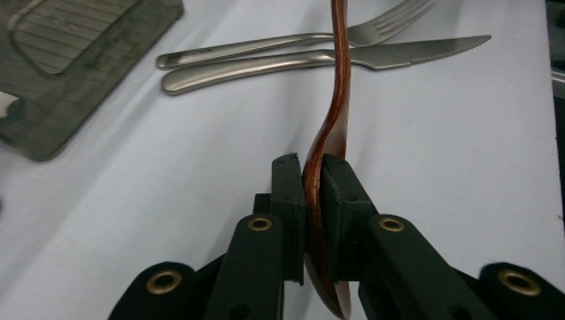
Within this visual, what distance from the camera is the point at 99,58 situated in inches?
6.52

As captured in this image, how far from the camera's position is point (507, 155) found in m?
0.161

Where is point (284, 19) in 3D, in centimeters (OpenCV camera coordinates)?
(0.1, -10.7, 21.9)

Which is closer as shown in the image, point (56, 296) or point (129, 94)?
point (56, 296)

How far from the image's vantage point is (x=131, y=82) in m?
0.188

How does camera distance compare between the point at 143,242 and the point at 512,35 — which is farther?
the point at 512,35

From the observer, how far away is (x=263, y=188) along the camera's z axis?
15.2 centimetres

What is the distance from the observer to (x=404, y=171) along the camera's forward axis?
157mm

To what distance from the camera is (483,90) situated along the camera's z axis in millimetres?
184

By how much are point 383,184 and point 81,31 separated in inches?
7.04

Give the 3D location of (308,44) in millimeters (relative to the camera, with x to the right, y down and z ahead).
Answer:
(18, -81, 203)

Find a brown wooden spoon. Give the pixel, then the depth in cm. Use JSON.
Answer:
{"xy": [337, 100], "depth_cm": 10.5}

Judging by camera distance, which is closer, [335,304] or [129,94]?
[335,304]

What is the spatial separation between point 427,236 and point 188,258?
115 millimetres

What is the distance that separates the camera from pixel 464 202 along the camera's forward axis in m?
0.149

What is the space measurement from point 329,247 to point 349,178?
2.1 cm

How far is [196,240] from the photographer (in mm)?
140

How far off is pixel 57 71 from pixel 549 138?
0.272 metres
